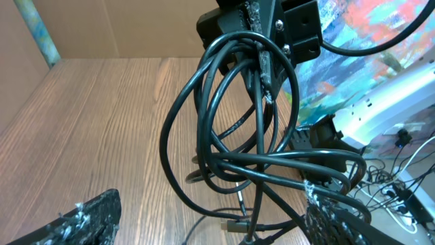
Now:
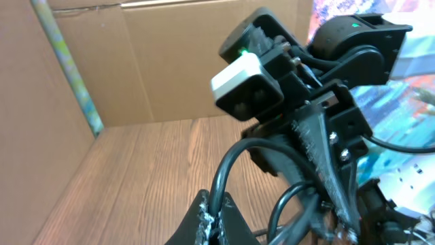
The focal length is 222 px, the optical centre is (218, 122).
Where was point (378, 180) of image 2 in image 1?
[333, 115]
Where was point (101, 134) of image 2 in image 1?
[57, 65]
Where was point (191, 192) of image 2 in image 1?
[155, 128]
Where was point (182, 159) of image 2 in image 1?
[148, 96]
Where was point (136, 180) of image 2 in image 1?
[97, 113]
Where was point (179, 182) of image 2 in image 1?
[143, 117]
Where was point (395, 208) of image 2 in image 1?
[342, 138]
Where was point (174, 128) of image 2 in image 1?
[141, 66]
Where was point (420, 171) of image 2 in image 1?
[370, 104]
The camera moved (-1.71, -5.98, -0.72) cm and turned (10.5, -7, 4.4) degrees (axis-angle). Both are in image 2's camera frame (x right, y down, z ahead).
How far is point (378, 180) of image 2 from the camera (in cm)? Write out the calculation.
Match in image 1: (333, 115)
Lens distortion: small
Corrected for the turn = (333, 115) rotated by (-10.5, 7, -4.4) degrees = (372, 146)
Parallax in y = 146 - 180 = -34 px
Pixels from centre = 146 - 122 = 24 px
Depth = (focal length · move down - pixels from centre · move ahead) / parallax = (222 · (-5.98) - 24 · (-0.72)) / (-34) = (-1327.56 - (-17.28)) / (-34) = -1310.28 / (-34) = 38.5 cm
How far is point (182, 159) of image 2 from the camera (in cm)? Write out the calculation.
Match in image 1: (148, 96)
Lens distortion: small
Corrected for the turn = (148, 96) rotated by (-10.5, 7, -4.4) degrees = (177, 141)
Parallax in y = 141 - 159 = -18 px
Pixels from centre = 141 - 122 = 19 px
Depth = (focal length · move down - pixels from centre · move ahead) / parallax = (222 · (-5.98) - 19 · (-0.72)) / (-18) = (-1327.56 - (-13.68)) / (-18) = -1313.88 / (-18) = 73.0 cm
